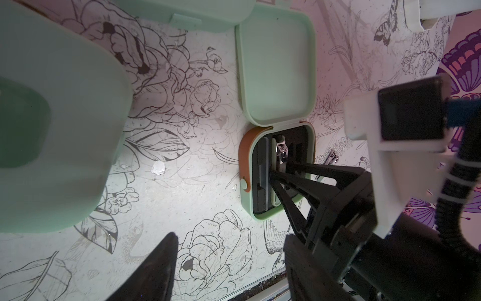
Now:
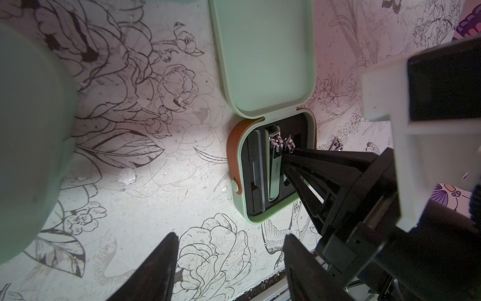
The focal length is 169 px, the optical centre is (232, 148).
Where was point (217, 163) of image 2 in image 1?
[230, 164]
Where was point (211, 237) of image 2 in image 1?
[219, 230]
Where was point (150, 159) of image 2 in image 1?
[178, 155]
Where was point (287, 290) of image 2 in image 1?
[285, 291]
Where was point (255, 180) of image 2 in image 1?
[260, 181]
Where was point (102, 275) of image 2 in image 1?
[128, 254]
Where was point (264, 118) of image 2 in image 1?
[272, 127]
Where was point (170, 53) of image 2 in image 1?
[202, 70]
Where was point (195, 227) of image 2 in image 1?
[207, 219]
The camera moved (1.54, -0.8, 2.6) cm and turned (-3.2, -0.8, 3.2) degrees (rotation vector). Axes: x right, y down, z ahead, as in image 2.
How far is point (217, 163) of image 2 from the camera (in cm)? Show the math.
In image 1: (230, 164)
Lens distortion: small
Corrected for the turn = (230, 164) rotated by (3.2, 0.8, -3.2) degrees = (233, 155)
Parallax in x = 233 - 217 = 16 px
Pixels from centre = 233 - 232 = 1 px
Depth = (focal length * move right - pixels from centre * move ahead) / parallax = (169 * 1.54 - 1 * 2.6) / 16 = (260.26 - 2.6) / 16 = 257.66 / 16 = 16.1 cm
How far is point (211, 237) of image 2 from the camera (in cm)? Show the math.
In image 1: (219, 230)
Lens distortion: small, but non-square pixels can throw off triangulation
Estimated depth ≈ 17.9 cm
